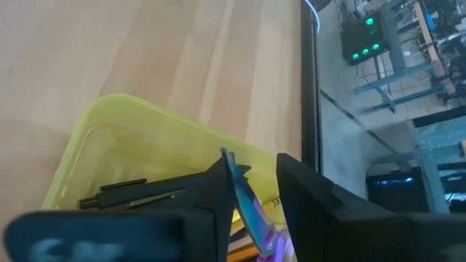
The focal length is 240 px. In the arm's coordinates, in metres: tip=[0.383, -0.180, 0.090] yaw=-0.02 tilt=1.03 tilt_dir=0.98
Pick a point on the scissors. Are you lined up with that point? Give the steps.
Scissors: pixel (248, 207)
Spot straight below the gripper: (161, 196)
Offset right in the image ~ -0.011 m (measured parallel to the ground, though from here the point appears right of the landing spot)
Offset up in the image ~ -0.018 m
Image right, in the arm's axes = (cos(yaw), sin(yaw)) = (cos(-0.02), sin(-0.02)) = (1.000, -0.020)
Image up, in the arm's axes = (-sin(yaw), cos(yaw)) = (0.020, 1.000)
Move = offset right * image right + offset up * image up = -0.011 * (1.000, -0.020) + (-0.018) * (0.020, 1.000) = (-0.011, -0.018) m
New position = tip + move = (0.383, -0.180) + (-0.011, -0.018) = (0.372, -0.198) m
Length of the move = sqrt((-0.011)**2 + (-0.018)**2) = 0.021 m
Lined up (within 0.02 m)? 0.021 >= 0.02, so no
